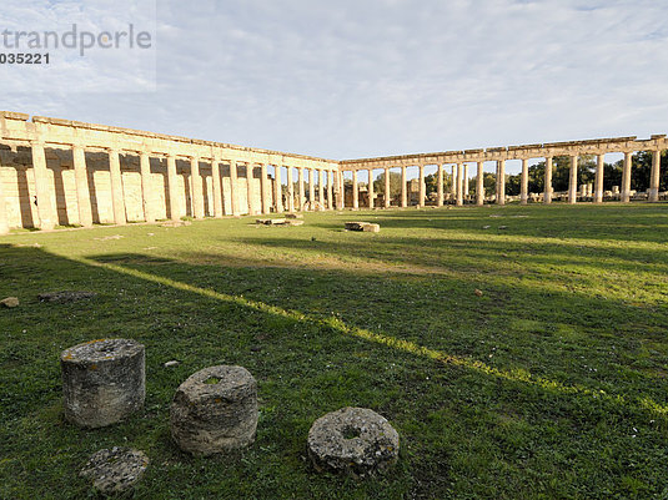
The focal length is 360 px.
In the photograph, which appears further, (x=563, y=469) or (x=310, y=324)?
(x=310, y=324)

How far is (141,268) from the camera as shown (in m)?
10.3

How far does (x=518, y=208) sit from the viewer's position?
1312 inches

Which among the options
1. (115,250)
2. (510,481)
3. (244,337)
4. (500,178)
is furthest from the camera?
(500,178)

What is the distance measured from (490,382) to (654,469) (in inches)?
58.6

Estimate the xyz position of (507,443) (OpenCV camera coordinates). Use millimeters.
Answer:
(1473, 1640, 3050)

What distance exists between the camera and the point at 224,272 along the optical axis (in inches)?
382

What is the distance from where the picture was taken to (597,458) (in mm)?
2856

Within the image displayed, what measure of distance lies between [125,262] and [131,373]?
8980 mm

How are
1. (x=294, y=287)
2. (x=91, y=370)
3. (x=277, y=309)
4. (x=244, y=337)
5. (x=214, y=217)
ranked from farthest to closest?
(x=214, y=217) → (x=294, y=287) → (x=277, y=309) → (x=244, y=337) → (x=91, y=370)

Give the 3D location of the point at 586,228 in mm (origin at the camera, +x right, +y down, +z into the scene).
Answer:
(11890, -998, 16869)

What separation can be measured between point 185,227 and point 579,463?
2492 cm

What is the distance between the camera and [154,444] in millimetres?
3177

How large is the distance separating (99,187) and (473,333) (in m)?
33.2

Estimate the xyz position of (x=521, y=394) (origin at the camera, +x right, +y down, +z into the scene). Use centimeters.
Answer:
(195, 150, 374)

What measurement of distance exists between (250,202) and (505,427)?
3786 cm

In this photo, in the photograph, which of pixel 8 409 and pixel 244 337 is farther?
pixel 244 337

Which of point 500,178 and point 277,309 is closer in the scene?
point 277,309

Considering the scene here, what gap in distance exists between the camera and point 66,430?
3380mm

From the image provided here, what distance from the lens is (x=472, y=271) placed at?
30.9ft

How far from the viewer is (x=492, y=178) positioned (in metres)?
77.7

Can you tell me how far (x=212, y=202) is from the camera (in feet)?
126

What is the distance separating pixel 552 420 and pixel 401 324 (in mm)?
2636
